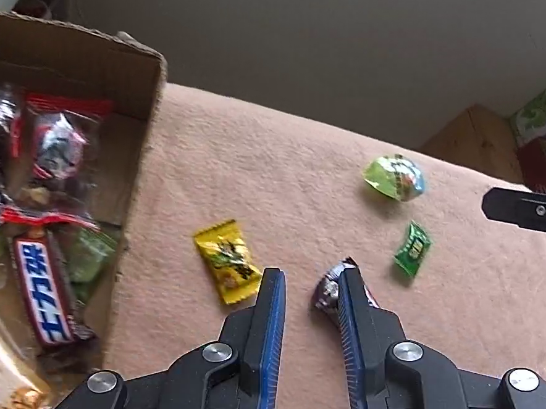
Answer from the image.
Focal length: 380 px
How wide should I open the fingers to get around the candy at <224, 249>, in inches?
1.0 inches.
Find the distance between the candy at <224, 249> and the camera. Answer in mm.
218 millimeters.
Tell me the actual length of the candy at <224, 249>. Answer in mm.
47 millimeters.
